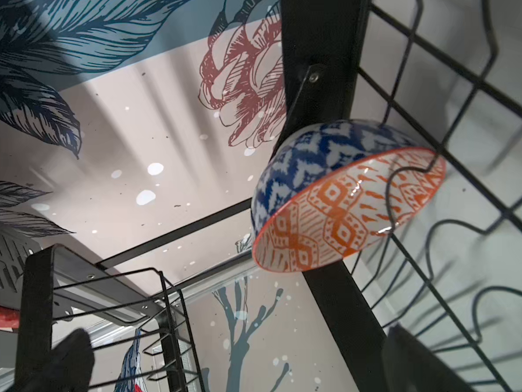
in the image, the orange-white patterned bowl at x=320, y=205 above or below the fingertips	Above.
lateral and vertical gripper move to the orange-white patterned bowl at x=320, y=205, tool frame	0.061 m to the right, 0.028 m down.
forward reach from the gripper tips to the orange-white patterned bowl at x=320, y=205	0.118 m.
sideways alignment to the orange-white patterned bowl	0.061 m to the right.
